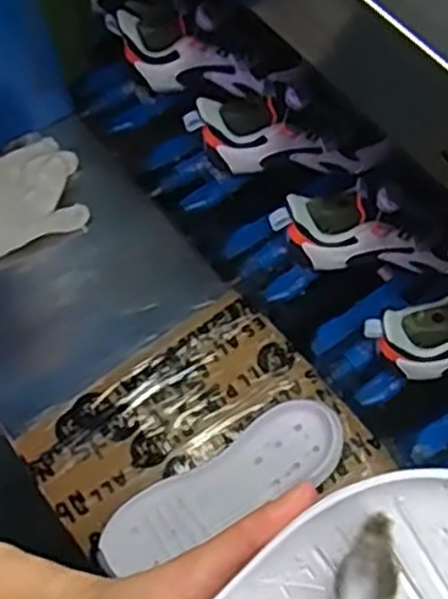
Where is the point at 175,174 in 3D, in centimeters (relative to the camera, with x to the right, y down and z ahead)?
(-5.0, -13.3, 83.6)

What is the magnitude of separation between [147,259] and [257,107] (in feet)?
0.626

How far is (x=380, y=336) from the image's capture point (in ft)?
2.169

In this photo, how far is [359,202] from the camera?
2.324 ft

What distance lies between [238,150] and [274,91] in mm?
71

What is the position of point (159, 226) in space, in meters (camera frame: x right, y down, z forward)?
(-0.064, -0.076, 0.807)

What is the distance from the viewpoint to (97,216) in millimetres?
795

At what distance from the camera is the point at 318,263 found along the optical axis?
0.758m

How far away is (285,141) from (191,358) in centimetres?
24.4

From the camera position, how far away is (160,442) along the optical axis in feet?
2.224

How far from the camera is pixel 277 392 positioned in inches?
27.09

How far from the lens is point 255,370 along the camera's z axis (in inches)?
27.71

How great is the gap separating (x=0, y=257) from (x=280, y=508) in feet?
1.769

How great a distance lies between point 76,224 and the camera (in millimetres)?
785

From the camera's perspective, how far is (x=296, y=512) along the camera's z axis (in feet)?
0.989

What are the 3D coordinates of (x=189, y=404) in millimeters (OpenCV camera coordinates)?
(-29, 92, 693)
